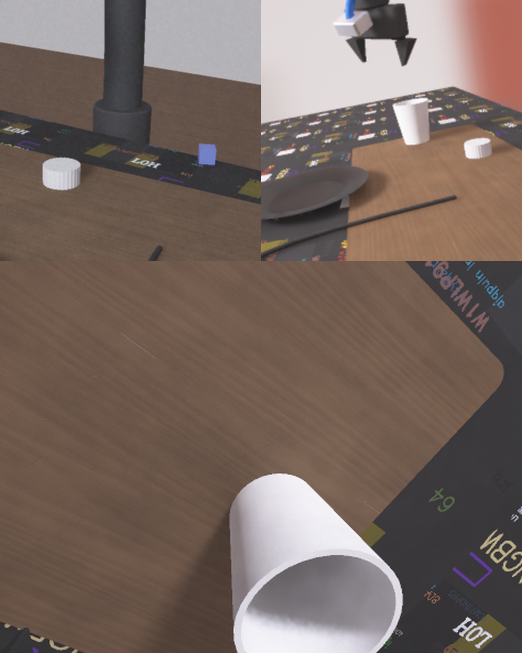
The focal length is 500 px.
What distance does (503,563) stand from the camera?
33.3 cm

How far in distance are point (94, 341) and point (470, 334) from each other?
7.22 inches

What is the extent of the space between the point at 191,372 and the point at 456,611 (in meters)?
0.249

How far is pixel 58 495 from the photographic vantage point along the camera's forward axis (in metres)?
0.245

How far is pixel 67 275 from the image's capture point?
20.5 centimetres

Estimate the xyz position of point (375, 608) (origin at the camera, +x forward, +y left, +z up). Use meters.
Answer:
(0.224, -0.051, -0.068)

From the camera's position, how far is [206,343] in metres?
0.228

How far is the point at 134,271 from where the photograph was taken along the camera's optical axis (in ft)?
0.686

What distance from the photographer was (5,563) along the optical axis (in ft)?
0.839

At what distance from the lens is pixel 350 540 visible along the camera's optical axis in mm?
200

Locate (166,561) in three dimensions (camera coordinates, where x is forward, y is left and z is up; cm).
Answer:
(27.6, 5.2, -5.8)

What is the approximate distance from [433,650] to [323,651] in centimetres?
16.8

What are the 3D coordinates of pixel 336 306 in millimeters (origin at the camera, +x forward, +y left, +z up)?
(234, -35, 70)

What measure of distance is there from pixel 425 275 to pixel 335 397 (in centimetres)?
7.0

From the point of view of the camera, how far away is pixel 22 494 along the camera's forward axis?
9.50 inches

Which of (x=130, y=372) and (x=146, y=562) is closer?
(x=130, y=372)

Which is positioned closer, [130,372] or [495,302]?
[130,372]

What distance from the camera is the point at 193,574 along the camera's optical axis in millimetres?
284

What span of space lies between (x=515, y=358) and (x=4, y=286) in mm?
249

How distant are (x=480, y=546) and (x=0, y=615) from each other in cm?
29.0
